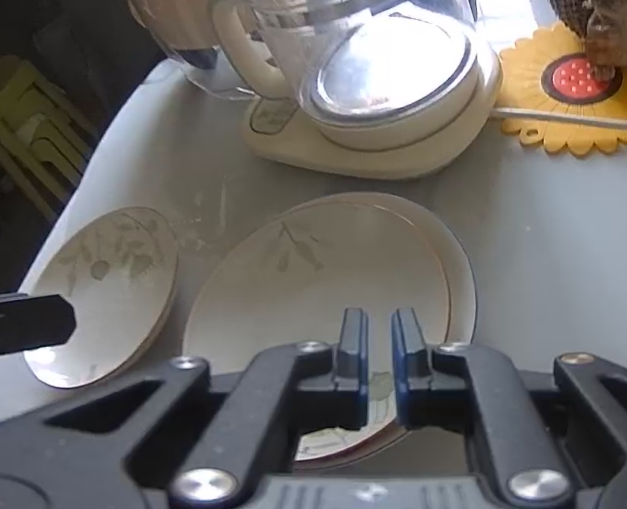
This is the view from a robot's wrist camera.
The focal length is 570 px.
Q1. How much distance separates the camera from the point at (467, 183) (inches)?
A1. about 16.5 in

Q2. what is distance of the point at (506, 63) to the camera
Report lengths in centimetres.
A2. about 47.3 cm

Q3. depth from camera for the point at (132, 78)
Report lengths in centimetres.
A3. about 184.3 cm

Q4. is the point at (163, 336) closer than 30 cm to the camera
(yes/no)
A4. no

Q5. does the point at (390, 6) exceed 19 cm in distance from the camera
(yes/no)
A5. yes

